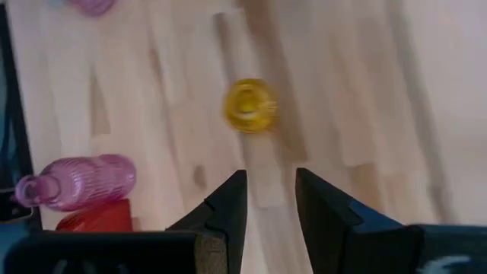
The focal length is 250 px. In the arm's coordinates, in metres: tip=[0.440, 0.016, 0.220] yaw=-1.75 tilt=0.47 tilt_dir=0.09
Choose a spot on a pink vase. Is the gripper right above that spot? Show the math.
Pink vase: at (81, 182)
Going straight down, the gripper lands at: (279, 167)
Gap right in the image: about -0.210 m
Gap up in the image: about -0.015 m
Image right, in the arm's axes = (cos(yaw), sin(yaw)) = (cos(-1.75), sin(-1.75)) = (-0.178, -0.984)
Image up, in the arm's axes = (-sin(yaw), cos(yaw)) = (0.984, -0.178)
Move = gap right * image right + gap up * image up = -0.210 * (-0.178, -0.984) + (-0.015) * (0.984, -0.178) = (0.023, 0.209) m
Target = tip + move = (0.440, 0.016) + (0.023, 0.209) = (0.463, 0.225) m
Length of the move = sqrt(0.023^2 + 0.209^2) = 0.210 m
Lined up (within 0.02 m)? 0.210 >= 0.02, so no
